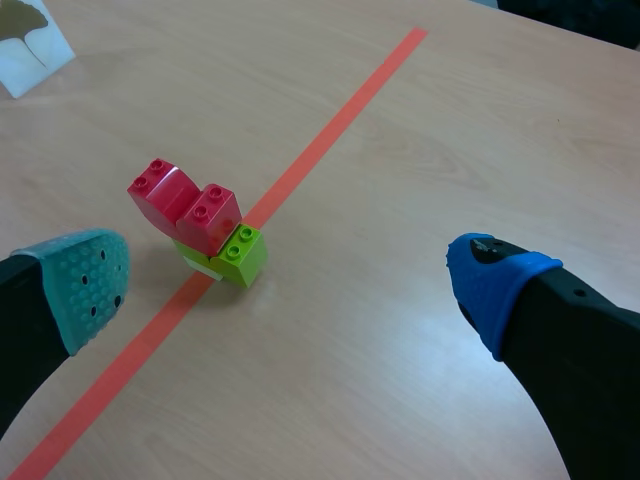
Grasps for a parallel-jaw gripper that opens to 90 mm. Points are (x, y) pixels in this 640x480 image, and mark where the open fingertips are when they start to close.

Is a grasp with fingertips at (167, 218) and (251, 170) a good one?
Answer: No

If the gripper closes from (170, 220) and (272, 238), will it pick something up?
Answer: No

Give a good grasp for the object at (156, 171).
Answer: [[167, 265], [225, 173]]

